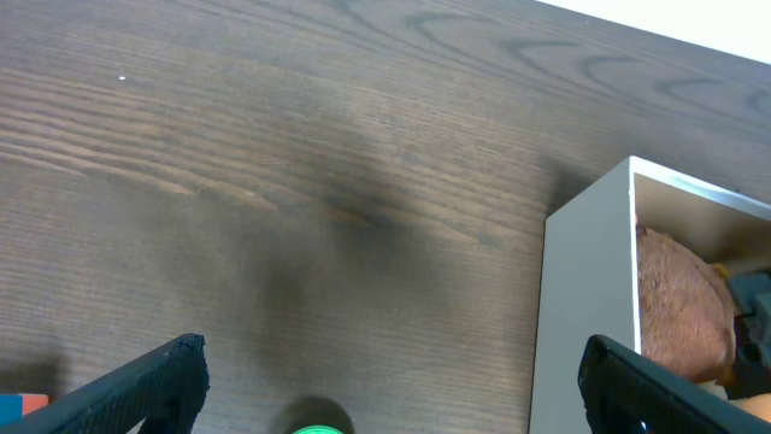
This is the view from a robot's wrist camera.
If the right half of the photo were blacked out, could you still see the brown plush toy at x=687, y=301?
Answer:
no
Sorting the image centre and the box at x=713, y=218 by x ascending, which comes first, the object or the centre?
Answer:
the centre
